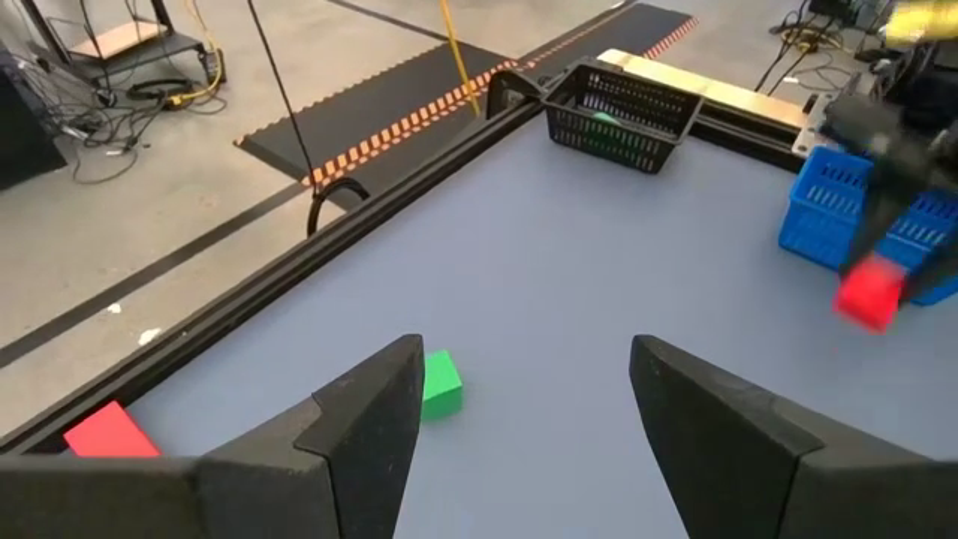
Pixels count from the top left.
1. Quick one, camera's view: which side of the red bar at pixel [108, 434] is closer to the gripper, left or right?
right
2. Suppose a grasp at the current spot misses the red bar. Seen from the camera, which side of the empty grasp is the red bar on, right or left?
left
